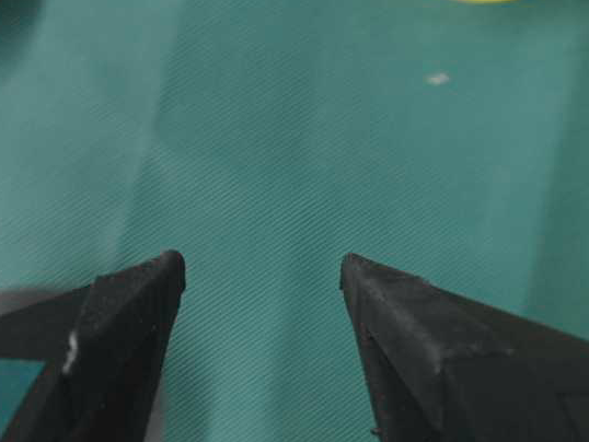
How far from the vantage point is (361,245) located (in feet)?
0.742

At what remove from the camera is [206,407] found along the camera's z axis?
8.39 inches

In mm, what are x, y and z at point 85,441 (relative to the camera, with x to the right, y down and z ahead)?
(-35, 37, 116)

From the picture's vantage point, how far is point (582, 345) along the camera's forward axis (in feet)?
0.309

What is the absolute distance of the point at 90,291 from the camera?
11.8 cm

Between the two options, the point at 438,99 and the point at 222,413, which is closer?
the point at 222,413

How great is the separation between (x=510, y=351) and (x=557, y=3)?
188mm

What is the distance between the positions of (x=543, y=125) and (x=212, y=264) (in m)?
0.119

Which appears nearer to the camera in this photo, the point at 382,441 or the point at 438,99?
the point at 382,441

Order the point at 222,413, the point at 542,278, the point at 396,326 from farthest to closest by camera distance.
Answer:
1. the point at 542,278
2. the point at 222,413
3. the point at 396,326

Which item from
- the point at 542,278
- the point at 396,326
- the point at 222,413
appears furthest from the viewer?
the point at 542,278

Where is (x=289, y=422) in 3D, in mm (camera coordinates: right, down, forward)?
(-1, 62, 216)

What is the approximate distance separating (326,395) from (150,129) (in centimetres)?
9.9

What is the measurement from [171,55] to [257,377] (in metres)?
0.104

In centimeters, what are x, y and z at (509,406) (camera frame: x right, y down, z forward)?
(2.4, 2.1, 7.9)

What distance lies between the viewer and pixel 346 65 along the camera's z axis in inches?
9.14

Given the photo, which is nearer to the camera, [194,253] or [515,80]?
[194,253]

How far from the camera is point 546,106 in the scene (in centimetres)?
24.1

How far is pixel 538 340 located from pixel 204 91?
0.502ft

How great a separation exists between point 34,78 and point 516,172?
0.156 m

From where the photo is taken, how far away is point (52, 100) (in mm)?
216

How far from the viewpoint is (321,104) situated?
22.9 centimetres

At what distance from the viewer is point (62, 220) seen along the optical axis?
213 mm
